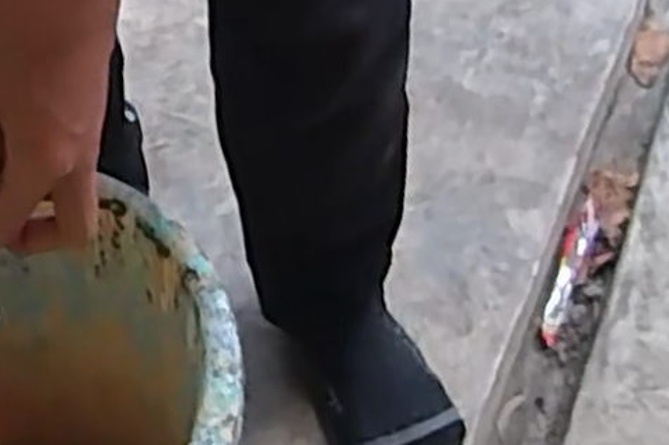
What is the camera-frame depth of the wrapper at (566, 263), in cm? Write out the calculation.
Edges: (592, 197), (548, 351)
Real span across the line of sight ~ 15.4 cm
Apparent span = sqrt((592 - 548)**2 + (351 - 197)**2) = 160 px
Focal length ~ 1010 px
Distance from the camera = focal length * real span / apparent span = 1010 * 15.4 / 160 = 97.2 cm
